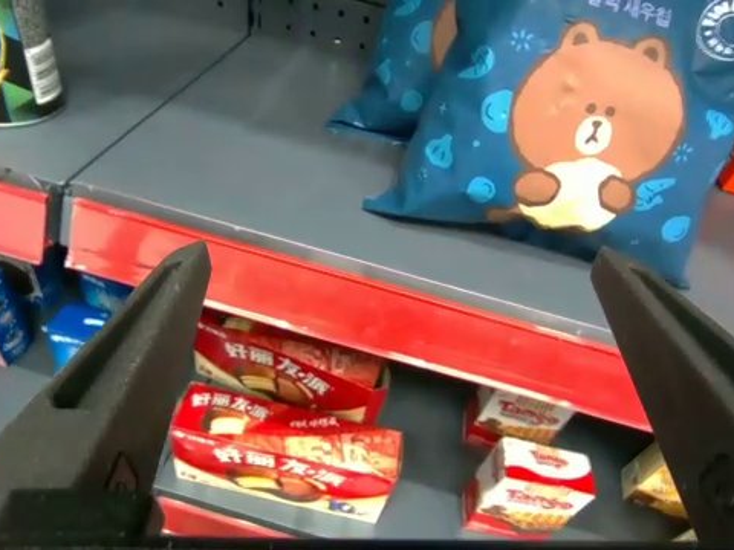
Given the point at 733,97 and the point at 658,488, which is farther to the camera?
the point at 658,488

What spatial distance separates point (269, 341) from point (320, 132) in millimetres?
252

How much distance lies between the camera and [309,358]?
1.708 ft

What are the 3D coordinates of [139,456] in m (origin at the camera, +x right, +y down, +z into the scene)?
(-0.037, 0.030, 0.082)

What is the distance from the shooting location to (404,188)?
10.81 inches

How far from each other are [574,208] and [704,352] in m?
0.180

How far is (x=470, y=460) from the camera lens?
0.601m

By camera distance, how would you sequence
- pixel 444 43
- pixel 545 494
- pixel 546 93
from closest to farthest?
pixel 546 93, pixel 444 43, pixel 545 494

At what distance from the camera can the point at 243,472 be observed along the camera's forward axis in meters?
0.507

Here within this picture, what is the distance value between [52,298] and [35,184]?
0.395 meters

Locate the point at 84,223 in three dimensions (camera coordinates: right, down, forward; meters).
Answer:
(-0.150, -0.027, 0.265)

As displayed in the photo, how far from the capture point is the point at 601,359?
26.2cm

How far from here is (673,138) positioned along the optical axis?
243mm

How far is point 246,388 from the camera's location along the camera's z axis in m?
0.564

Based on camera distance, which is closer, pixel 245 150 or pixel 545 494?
pixel 245 150

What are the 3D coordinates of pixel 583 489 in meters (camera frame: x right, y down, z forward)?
(0.211, 0.210, 0.483)

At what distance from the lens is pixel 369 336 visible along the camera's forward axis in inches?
10.62

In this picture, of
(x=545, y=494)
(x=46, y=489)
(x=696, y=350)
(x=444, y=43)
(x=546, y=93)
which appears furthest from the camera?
(x=545, y=494)

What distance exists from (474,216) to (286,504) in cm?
41.1

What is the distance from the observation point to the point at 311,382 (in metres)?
0.537

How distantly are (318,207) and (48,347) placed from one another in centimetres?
49.4

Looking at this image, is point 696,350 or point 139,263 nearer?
point 696,350
